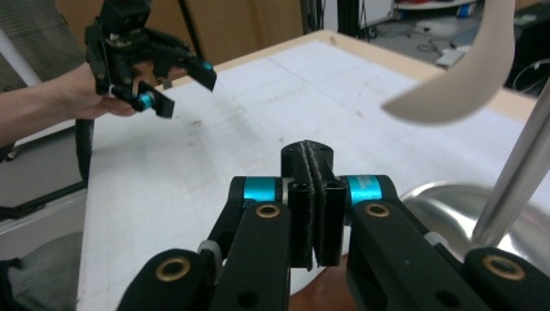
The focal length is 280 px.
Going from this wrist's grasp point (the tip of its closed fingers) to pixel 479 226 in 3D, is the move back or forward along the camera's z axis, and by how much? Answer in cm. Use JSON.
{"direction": "forward", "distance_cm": 9.9}

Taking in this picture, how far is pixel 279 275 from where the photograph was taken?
0.165 feet

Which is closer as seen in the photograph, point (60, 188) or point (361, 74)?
point (361, 74)

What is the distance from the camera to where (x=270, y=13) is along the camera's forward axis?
1.91 m

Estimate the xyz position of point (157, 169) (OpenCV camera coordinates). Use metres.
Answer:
(-0.161, 0.020, 0.384)

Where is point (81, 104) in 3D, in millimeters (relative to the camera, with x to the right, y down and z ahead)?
(-237, -61, 341)

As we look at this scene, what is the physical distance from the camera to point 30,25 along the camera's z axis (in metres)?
2.06

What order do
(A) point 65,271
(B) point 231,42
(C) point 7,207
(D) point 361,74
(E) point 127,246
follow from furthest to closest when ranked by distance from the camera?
1. (B) point 231,42
2. (C) point 7,207
3. (D) point 361,74
4. (A) point 65,271
5. (E) point 127,246

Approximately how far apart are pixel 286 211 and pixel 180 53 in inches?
12.21

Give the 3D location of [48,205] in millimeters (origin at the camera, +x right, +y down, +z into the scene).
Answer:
(-1120, 251, 1382)

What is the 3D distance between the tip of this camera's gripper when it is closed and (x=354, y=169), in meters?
0.22

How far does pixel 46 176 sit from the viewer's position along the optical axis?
158.3 cm

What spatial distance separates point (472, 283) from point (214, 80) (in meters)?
0.32

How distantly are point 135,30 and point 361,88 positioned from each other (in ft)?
1.08

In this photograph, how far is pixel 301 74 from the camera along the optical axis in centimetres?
53.4

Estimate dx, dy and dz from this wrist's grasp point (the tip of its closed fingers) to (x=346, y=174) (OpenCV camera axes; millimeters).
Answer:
(71, 15, 204)

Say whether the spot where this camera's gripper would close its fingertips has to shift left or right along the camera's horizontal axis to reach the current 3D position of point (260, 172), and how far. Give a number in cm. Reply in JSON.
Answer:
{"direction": "left", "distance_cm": 2.7}

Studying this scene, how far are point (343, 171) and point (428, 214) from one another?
0.10 meters

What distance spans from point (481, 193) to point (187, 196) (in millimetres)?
306

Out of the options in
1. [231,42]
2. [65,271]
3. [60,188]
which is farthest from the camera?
[231,42]

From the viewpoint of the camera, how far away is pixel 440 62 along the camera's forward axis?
1.54 meters

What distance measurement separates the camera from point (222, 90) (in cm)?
54.0

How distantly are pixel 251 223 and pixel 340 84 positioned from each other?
44.9cm

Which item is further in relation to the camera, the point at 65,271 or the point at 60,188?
the point at 60,188

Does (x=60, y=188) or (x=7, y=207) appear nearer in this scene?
(x=7, y=207)

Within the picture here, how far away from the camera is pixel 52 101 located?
1.103 ft

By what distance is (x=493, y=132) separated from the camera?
32.7 cm
